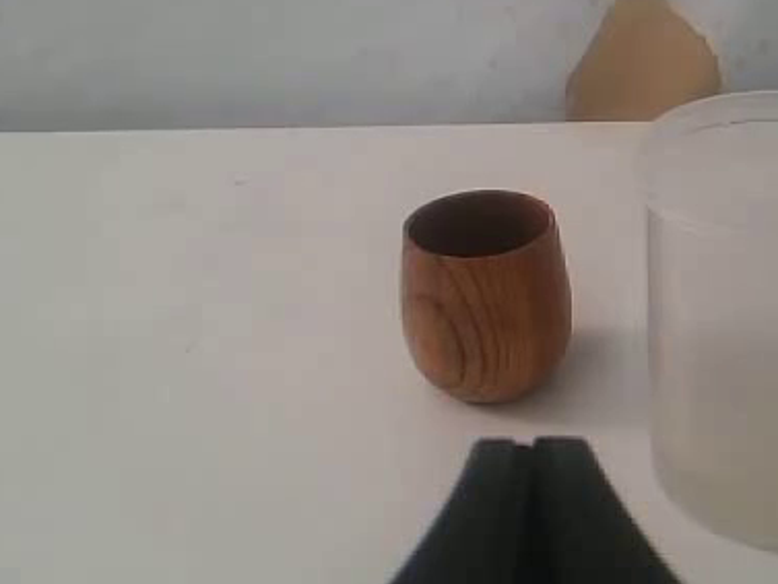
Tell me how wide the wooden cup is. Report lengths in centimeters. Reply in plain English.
I'd say 7.1cm.

